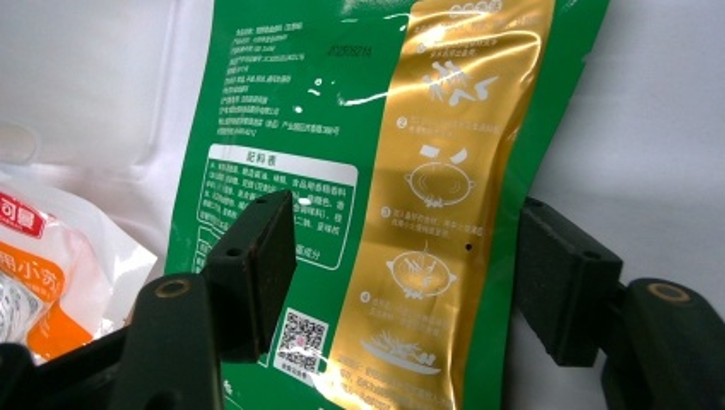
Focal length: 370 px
[request] Estimate how far from the lens the orange packet at column 41, row 263 is. Report lengths in centimeters. Reply in plain English.
[reply] The depth of the orange packet at column 41, row 263 is 22.8 centimetres.
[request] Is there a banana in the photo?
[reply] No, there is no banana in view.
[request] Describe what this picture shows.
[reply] A green and gold food packet lies on a white surface between two black gripper fingers, with part of an orange and white packet at the left.
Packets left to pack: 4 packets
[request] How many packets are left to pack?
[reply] 4 packets
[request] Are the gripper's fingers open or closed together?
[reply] The gripper's fingers are open, with a gap between them.
